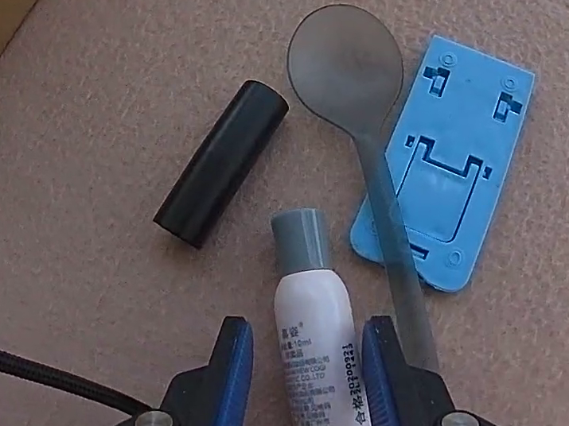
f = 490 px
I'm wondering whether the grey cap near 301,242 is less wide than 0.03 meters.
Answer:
yes
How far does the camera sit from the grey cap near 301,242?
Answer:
It's 12.3 centimeters away.
